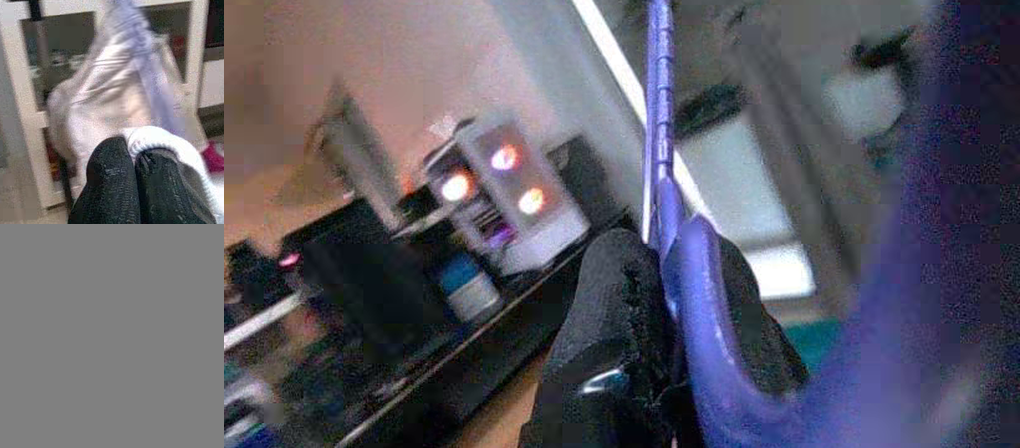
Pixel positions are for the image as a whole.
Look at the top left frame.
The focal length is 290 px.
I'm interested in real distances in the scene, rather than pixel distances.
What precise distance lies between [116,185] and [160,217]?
0.48 inches

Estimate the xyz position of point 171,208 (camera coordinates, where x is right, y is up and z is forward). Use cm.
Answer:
(1.3, -2.1, 6.3)

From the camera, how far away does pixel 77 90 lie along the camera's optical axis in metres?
0.386

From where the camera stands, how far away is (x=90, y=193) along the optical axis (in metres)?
0.068

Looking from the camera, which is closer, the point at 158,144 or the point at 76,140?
the point at 158,144

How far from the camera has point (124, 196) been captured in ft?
0.213

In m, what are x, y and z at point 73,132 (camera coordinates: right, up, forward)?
(-0.048, -0.026, 0.363)

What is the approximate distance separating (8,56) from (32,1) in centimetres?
47.8

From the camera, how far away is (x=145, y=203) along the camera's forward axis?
6.7 centimetres

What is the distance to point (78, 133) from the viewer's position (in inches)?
14.42

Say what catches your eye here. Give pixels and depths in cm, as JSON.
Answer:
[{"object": "white cloth", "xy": [162, 143], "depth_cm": 9.1}]

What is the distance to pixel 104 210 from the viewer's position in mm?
61

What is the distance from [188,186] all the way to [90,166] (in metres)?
0.026

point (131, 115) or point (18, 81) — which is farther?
point (18, 81)

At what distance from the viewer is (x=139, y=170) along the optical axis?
0.077m

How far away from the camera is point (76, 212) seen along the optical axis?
67 millimetres

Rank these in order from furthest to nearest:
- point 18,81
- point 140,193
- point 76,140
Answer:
point 18,81, point 76,140, point 140,193
